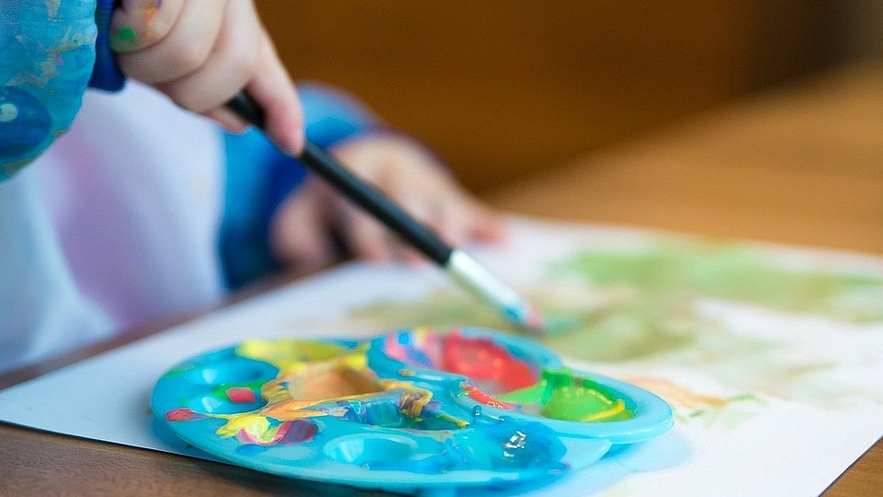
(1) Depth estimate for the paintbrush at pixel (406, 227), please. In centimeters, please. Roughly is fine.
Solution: I'd estimate 52 centimeters.
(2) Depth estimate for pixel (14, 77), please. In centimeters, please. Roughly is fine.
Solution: I'd estimate 40 centimeters.
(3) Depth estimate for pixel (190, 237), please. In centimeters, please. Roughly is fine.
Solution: I'd estimate 62 centimeters.
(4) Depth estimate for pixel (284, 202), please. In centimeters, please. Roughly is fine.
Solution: I'd estimate 66 centimeters.
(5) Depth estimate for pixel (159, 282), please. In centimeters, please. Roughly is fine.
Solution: I'd estimate 61 centimeters.
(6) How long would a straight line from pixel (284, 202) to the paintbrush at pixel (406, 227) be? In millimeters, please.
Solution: About 143 millimeters, straight-line.
